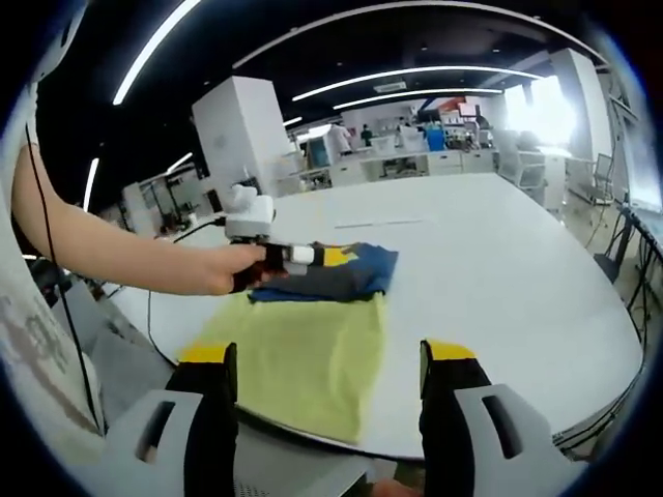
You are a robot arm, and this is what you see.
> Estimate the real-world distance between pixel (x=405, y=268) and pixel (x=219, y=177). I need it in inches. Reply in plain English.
As the crow flies, pixel (x=405, y=268) to pixel (x=219, y=177) is 141.5 in.
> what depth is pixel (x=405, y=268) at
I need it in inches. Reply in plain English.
Looking through the camera, pixel (x=405, y=268) is about 16.6 in away.
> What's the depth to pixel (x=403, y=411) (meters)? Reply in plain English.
Pixel (x=403, y=411) appears at a camera distance of 0.182 m.
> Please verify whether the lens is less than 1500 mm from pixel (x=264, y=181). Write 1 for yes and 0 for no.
0
